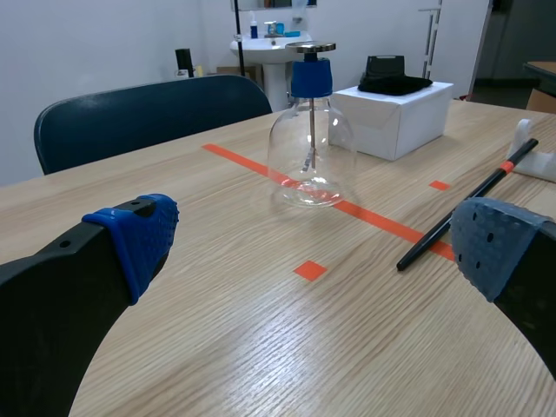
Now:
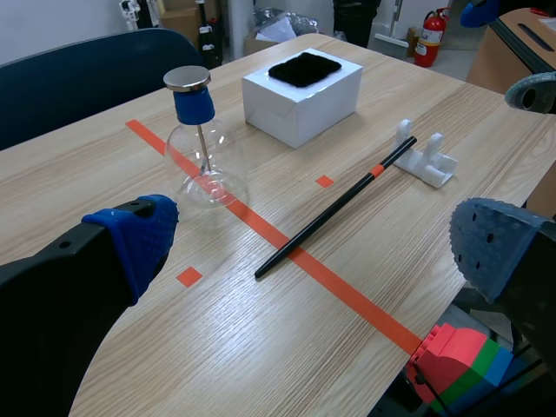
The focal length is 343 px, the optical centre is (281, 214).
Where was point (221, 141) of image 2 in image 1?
[337, 121]
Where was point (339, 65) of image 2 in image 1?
[430, 82]
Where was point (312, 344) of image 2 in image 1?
[517, 346]
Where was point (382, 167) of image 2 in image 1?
[511, 163]
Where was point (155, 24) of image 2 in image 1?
hidden
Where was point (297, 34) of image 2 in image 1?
hidden
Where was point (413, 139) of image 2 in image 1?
[534, 141]
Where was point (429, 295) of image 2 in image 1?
out of view
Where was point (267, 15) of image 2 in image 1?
hidden
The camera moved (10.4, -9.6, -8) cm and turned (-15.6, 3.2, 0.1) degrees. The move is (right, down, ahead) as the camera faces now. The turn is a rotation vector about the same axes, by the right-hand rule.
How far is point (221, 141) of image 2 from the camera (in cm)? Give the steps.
Match in image 1: (337, 121)
Lens distortion: small
Without the rotation = (337, 121) rotated by (15.6, -3.2, -0.1) degrees = (323, 11)
Parallax in y = 11 - 141 = -130 px
Pixels from centre = 11 - 214 = -203 px
Depth = (focal length · move down - pixels from centre · move ahead) / parallax = (343 · (-9.6) - (-203) · (-8)) / (-130) = (-3292.8 - 1624) / (-130) = -4916.8 / (-130) = 37.8 cm
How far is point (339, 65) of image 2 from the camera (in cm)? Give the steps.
Match in image 1: (430, 82)
Lens distortion: small
Without the rotation = (430, 82) rotated by (15.6, -3.2, -0.1) degrees = (429, -36)
Parallax in y = -36 - 65 = -101 px
Pixels from centre = -36 - 214 = -250 px
Depth = (focal length · move down - pixels from centre · move ahead) / parallax = (343 · (-9.6) - (-250) · (-8)) / (-101) = (-3292.8 - 2000) / (-101) = -5292.8 / (-101) = 52.4 cm
